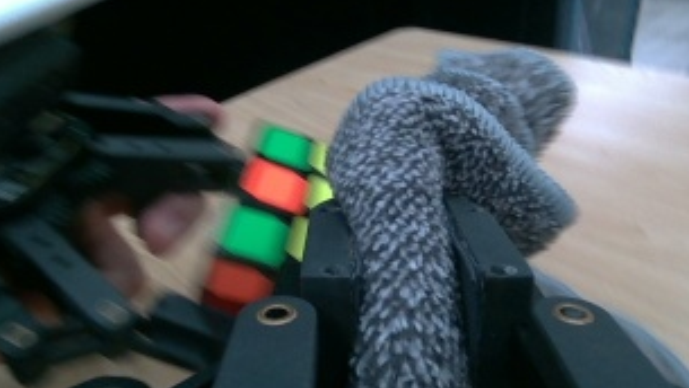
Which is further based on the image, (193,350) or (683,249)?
(683,249)

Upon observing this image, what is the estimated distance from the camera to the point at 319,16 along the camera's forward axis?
128.8cm

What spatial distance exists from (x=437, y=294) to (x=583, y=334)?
2.2cm

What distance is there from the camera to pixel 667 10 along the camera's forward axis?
2.425m

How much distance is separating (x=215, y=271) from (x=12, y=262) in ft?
0.214

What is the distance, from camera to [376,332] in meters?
0.075

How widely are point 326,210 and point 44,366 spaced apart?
0.317 ft

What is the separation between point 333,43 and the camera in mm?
1339

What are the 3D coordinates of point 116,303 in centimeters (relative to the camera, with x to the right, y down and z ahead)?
(-6.4, 3.1, 13.7)

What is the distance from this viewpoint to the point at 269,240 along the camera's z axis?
14.5 centimetres

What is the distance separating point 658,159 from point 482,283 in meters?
0.340

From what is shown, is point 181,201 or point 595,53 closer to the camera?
point 181,201

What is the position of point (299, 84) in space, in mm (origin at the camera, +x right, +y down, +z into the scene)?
(-51, -124, 564)

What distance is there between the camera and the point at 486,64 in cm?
12.9

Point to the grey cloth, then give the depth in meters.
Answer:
(439, 192), 0.089 meters

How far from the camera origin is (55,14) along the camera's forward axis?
0.145 m

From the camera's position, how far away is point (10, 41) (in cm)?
13.8

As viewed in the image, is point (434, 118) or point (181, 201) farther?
point (181, 201)
